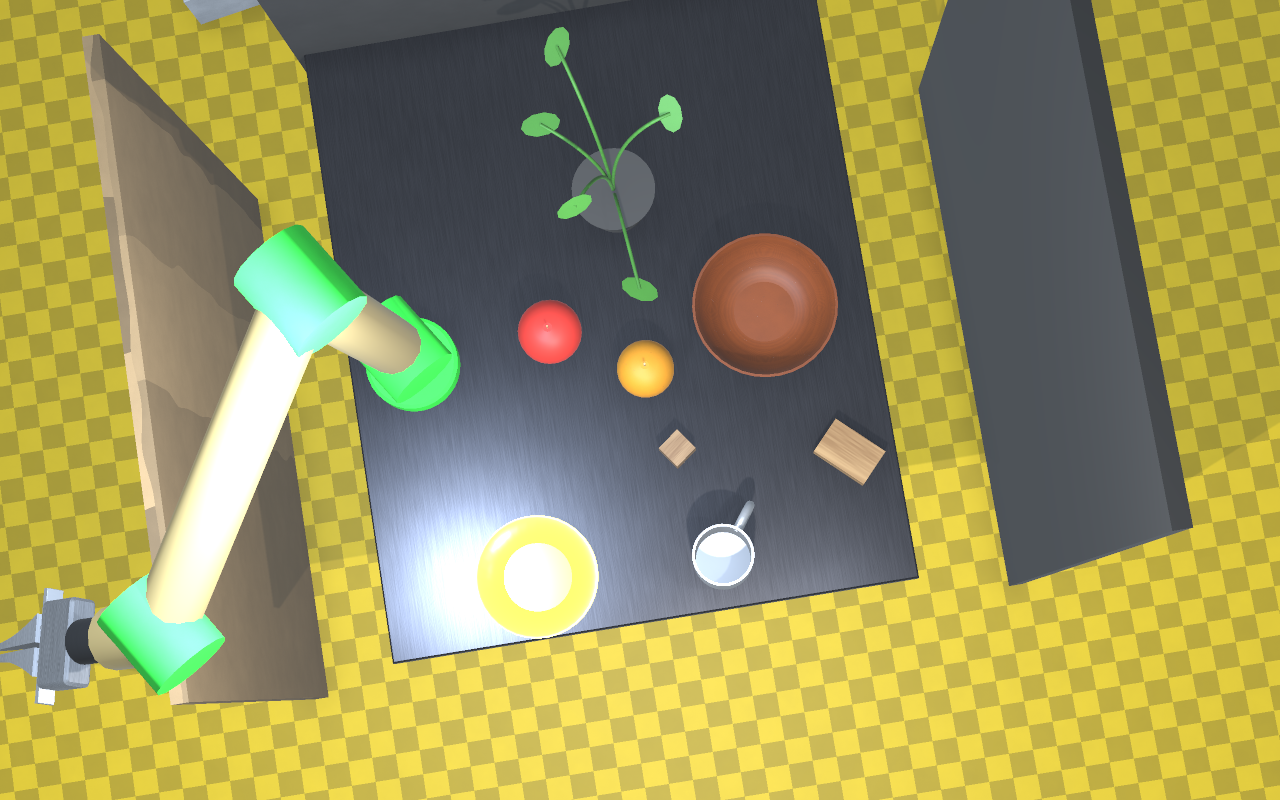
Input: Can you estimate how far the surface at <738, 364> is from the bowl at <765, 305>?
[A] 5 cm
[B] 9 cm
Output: B
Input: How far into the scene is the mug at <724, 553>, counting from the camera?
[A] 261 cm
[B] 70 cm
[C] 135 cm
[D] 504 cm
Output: A
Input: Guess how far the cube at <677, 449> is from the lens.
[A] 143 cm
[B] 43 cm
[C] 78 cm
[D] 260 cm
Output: D
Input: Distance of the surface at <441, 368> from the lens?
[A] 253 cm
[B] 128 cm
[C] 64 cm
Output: A
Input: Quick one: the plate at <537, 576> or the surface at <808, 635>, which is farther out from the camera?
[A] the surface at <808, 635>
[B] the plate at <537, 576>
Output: A
